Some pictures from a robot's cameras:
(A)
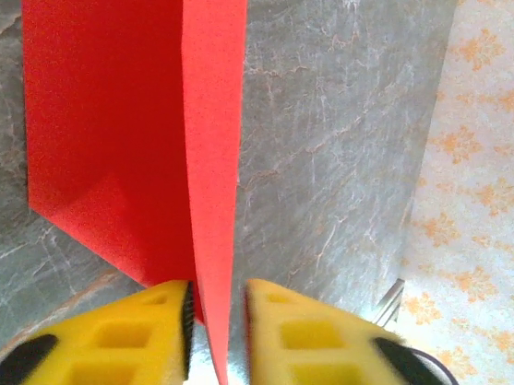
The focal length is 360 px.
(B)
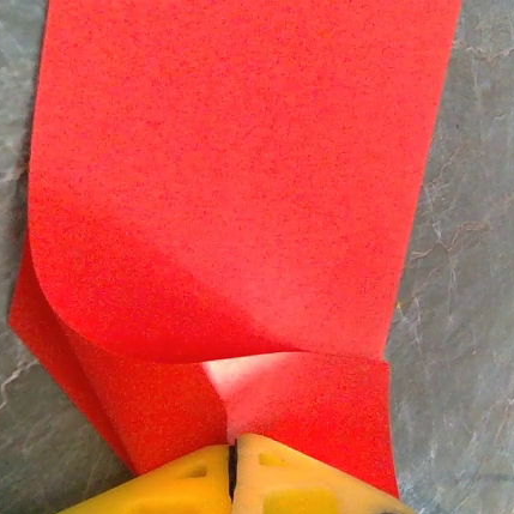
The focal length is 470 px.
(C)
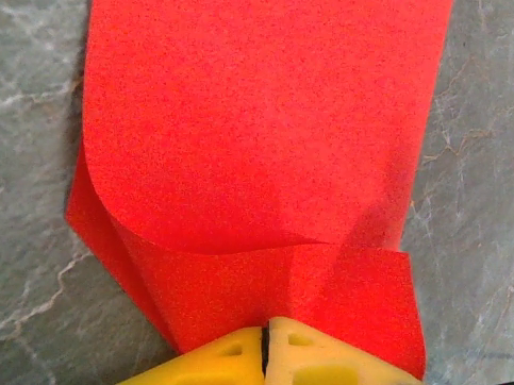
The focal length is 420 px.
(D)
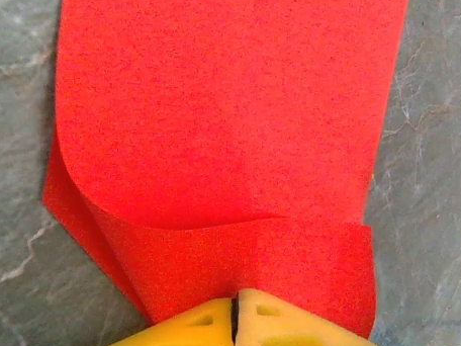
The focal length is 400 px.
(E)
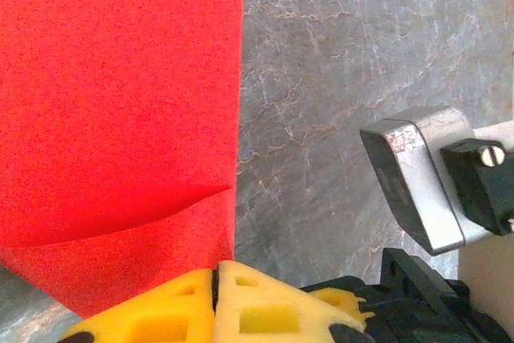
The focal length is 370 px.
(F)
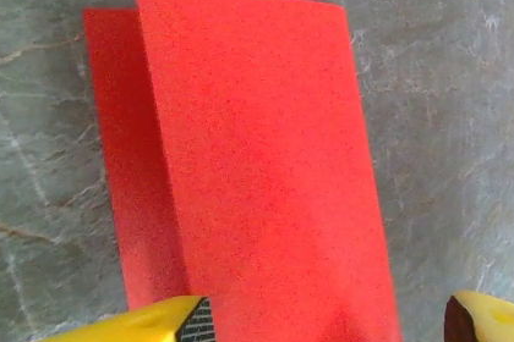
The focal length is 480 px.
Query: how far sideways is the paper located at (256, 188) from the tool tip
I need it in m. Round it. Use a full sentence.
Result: To line the gripper up with the paper located at (256, 188), it needs to move 0.02 m to the left.
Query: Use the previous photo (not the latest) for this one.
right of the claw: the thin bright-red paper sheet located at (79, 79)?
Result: No
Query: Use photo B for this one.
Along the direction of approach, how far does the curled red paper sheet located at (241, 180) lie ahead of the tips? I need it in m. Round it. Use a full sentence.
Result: In the gripper's forward direction, the gap from the tips to the curled red paper sheet located at (241, 180) measures 0.02 m.
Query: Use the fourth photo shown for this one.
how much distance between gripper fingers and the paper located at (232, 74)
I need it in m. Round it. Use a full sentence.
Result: The distance separating the paper located at (232, 74) from the fingertips is 0.05 m.
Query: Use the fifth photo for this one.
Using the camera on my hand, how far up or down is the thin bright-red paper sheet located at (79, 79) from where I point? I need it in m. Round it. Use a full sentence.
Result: In the wrist camera image, the vertical offset of the thin bright-red paper sheet located at (79, 79) from the gripper's pointing line is 0.04 m up.
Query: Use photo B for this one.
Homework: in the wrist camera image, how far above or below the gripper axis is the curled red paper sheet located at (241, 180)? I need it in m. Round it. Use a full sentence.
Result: In the wrist camera image, the vertical offset of the curled red paper sheet located at (241, 180) from the gripper's pointing line is 0.05 m up.
